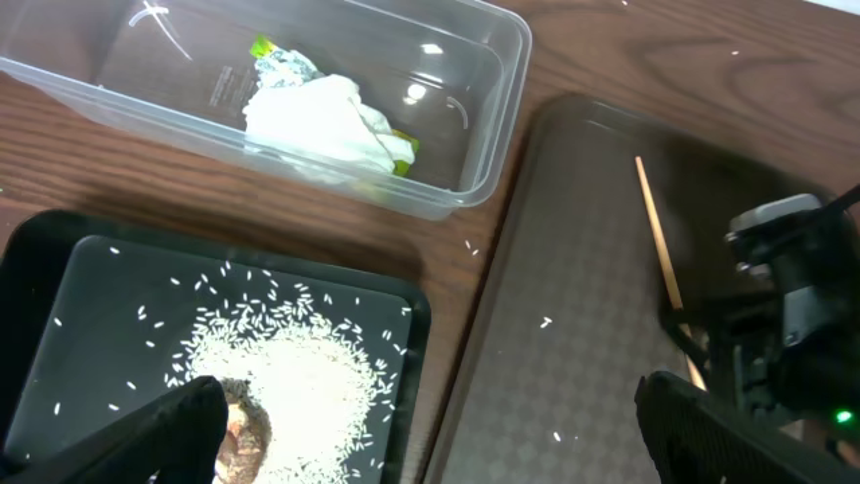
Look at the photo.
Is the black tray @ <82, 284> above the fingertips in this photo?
Yes.

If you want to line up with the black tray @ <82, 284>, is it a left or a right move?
Left.

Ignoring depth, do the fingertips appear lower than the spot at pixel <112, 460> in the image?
No.

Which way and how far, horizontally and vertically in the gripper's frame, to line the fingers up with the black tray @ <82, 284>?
24.9 cm to the left and 9.0 cm down.

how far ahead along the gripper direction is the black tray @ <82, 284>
19.2 cm.

